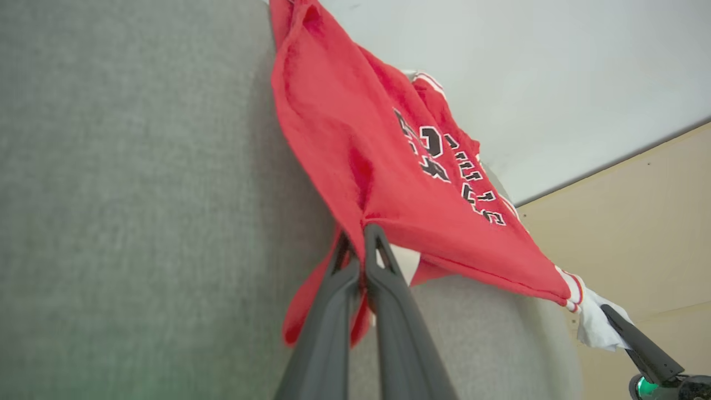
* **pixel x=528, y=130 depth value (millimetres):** 821
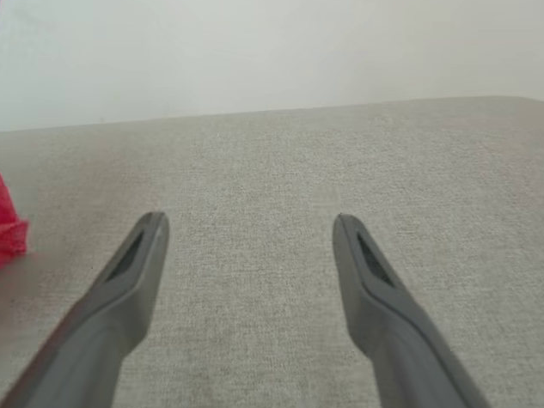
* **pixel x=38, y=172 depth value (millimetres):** 318
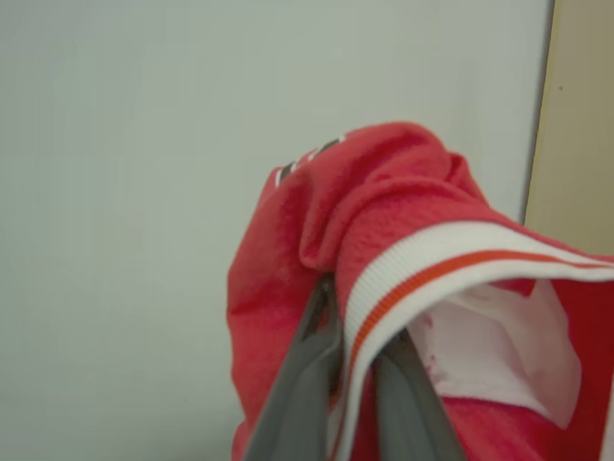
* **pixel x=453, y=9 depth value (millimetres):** 653
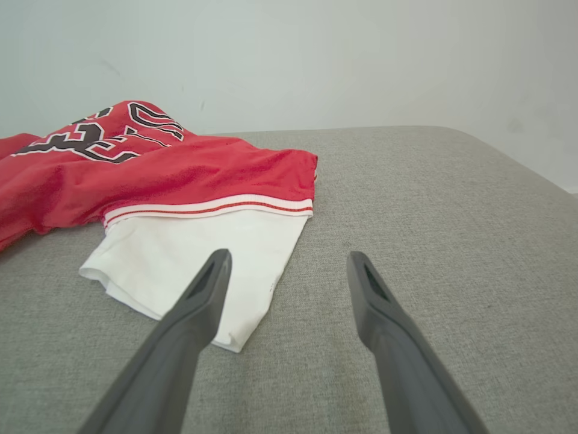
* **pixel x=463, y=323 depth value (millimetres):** 174
